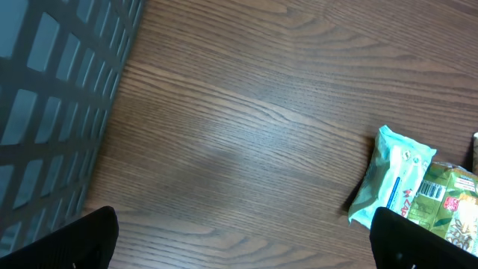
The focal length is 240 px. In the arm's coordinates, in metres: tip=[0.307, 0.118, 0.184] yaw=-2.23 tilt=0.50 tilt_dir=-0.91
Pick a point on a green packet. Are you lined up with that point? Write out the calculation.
Green packet: pixel (449, 203)
Where the gripper would land: (217, 167)
Gap right in the image: about 0.277 m
Gap up in the image: about -0.041 m
Image right, in the arm's axes = (cos(yaw), sin(yaw)) = (cos(-2.23), sin(-2.23)) = (-0.612, -0.790)
Image up, in the arm's axes = (-sin(yaw), cos(yaw)) = (0.790, -0.612)
Move = gap right * image right + gap up * image up = 0.277 * (-0.612, -0.790) + (-0.041) * (0.790, -0.612) = (-0.202, -0.194) m
Goal = tip + move = (0.307, 0.118) + (-0.202, -0.194) = (0.105, -0.076) m
Distance to move = sqrt((-0.202)^2 + (-0.194)^2) = 0.280 m
Lined up (within 0.02 m)? 0.280 >= 0.02, so no
